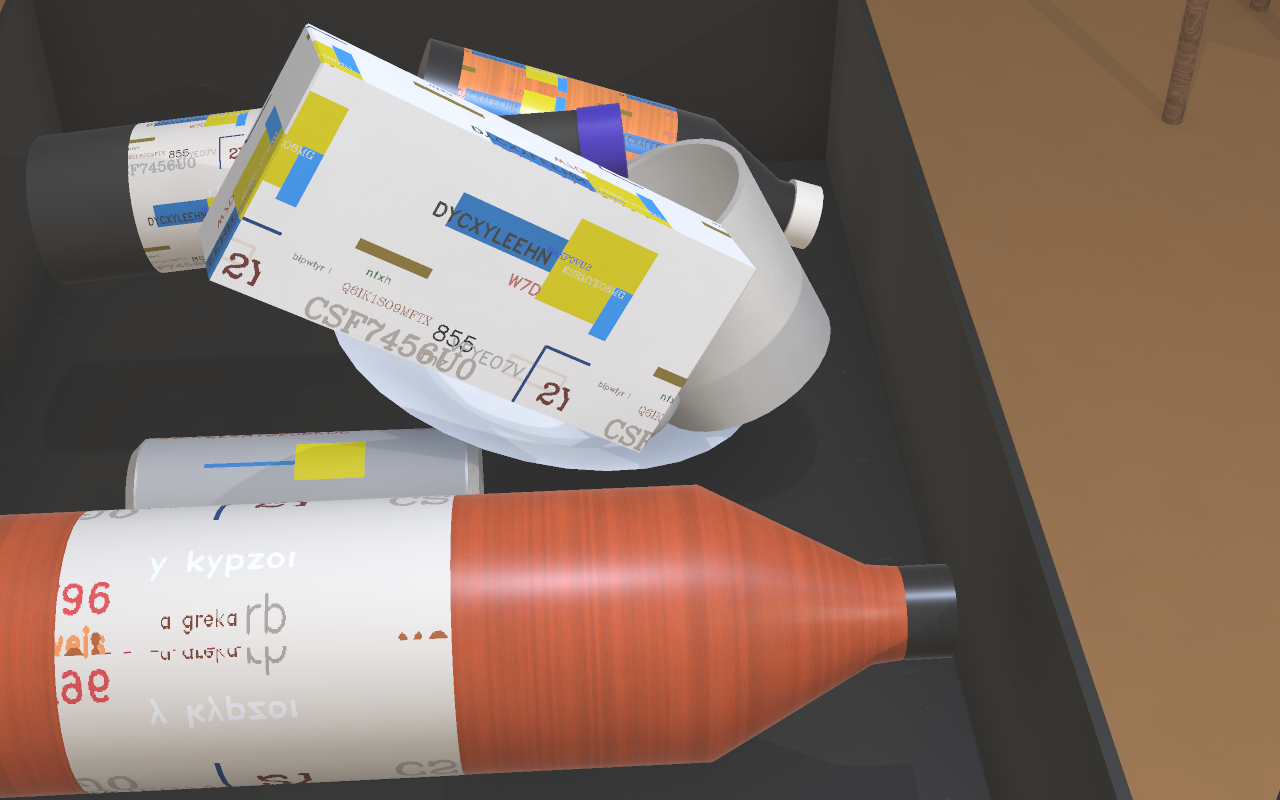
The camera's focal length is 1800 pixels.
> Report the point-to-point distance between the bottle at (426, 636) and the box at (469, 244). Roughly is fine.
14 centimeters
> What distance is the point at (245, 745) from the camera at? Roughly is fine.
53 centimeters
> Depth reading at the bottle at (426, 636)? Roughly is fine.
53 centimeters
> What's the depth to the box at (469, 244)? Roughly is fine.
59 centimeters
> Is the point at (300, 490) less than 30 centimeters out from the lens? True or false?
False
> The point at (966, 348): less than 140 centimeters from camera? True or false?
True
